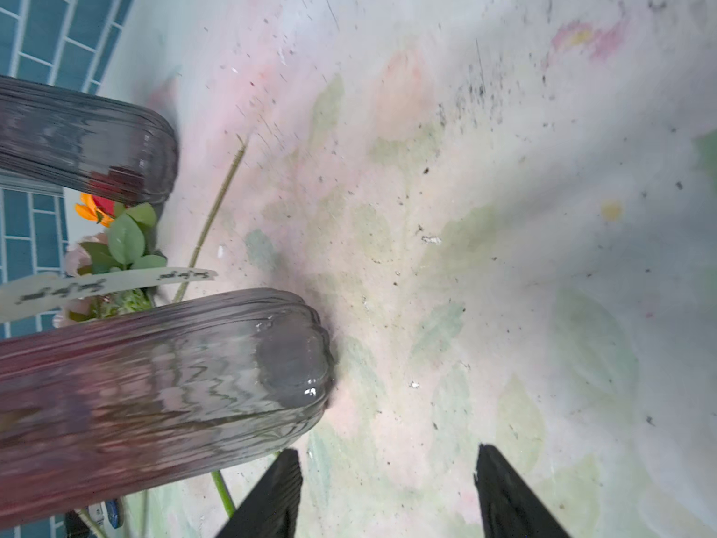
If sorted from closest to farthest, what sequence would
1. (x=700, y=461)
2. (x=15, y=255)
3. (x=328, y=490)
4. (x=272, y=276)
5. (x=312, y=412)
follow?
1. (x=700, y=461)
2. (x=312, y=412)
3. (x=328, y=490)
4. (x=272, y=276)
5. (x=15, y=255)

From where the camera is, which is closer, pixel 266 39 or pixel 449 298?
pixel 449 298

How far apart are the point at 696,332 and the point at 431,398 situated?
11.7cm

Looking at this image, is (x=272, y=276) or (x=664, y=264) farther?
(x=272, y=276)

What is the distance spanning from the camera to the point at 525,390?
14.2cm

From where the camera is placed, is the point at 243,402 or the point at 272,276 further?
the point at 272,276

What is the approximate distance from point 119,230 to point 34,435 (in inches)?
11.77

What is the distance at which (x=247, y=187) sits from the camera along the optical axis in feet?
0.967

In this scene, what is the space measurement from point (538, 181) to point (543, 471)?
12.6 centimetres

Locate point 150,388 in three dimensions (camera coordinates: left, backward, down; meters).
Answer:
(0.100, -0.160, 0.054)

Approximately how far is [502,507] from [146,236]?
46.4cm

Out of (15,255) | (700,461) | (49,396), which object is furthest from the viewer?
(15,255)

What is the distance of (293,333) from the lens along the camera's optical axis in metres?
0.200

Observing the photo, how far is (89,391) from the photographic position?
15.2 centimetres

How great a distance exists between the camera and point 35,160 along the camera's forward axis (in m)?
0.320

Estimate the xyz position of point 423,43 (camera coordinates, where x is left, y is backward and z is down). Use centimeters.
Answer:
(-3.8, -18.3, -12.0)

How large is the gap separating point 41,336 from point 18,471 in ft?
0.174

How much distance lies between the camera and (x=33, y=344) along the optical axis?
0.156 meters

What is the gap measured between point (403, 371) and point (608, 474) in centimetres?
10.4

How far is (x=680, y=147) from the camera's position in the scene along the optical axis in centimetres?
11.1

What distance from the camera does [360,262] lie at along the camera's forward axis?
20.9 centimetres

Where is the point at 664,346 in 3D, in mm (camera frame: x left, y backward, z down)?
(-118, -111, 28)

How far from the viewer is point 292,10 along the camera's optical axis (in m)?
0.259
